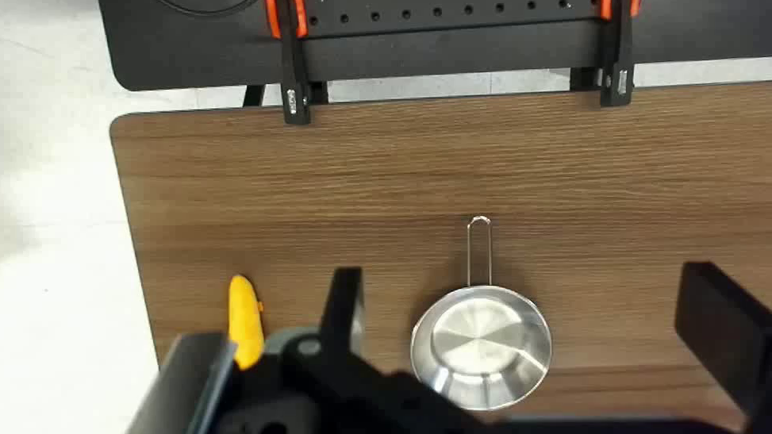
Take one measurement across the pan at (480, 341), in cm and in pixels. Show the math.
Actual span ≈ 11.7 cm
Opposite edges: (443, 295), (551, 352)
Apparent span = sqrt((551 - 443)^2 + (352 - 295)^2) = 122 px
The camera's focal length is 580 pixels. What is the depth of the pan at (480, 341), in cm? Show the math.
Distance from the camera = focal length * actual span / apparent span = 580 * 11.7 / 122 = 55.6 cm
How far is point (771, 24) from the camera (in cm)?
47.8
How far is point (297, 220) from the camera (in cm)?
54.4
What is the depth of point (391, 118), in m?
0.511
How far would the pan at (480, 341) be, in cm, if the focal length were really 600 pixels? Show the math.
Distance from the camera = focal length * actual span / apparent span = 600 * 11.7 / 122 = 57.5 cm
